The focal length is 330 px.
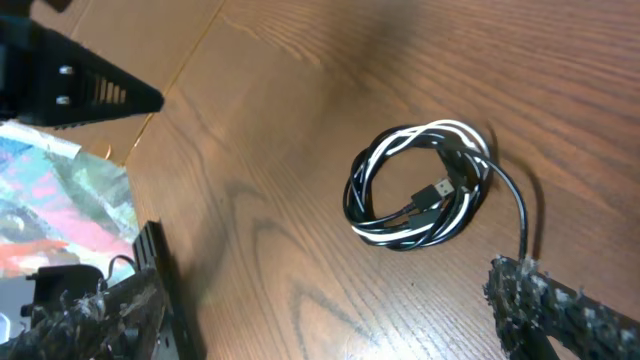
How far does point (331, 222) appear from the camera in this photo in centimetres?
34.0

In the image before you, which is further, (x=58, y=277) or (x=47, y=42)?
(x=58, y=277)

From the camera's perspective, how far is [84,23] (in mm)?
723

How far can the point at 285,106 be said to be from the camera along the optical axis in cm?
46.8

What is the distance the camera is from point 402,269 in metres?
0.274

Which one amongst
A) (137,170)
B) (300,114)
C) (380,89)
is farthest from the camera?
(137,170)

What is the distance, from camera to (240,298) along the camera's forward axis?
1.280 ft

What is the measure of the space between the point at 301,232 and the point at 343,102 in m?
0.162

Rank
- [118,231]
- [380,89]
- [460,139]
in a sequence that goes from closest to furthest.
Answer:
1. [460,139]
2. [380,89]
3. [118,231]

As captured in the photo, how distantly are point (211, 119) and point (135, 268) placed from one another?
298 mm

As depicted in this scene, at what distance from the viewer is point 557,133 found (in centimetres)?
23.4

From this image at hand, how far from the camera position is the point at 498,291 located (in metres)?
0.089

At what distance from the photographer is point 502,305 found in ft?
0.286

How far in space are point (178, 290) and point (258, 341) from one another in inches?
7.83

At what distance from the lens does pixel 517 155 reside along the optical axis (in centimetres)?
24.7

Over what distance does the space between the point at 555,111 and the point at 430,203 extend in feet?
0.372

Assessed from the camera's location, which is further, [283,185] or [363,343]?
[283,185]

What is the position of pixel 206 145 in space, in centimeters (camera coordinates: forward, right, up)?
(58.5, -20.0, 6.0)

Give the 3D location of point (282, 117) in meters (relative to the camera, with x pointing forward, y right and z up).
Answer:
(0.462, -0.049, 0.087)

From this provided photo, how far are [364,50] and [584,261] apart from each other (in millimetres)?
309

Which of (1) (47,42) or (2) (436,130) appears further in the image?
(2) (436,130)

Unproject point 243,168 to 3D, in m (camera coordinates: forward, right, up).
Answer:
(0.482, -0.109, 0.015)

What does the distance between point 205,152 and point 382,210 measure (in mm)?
385
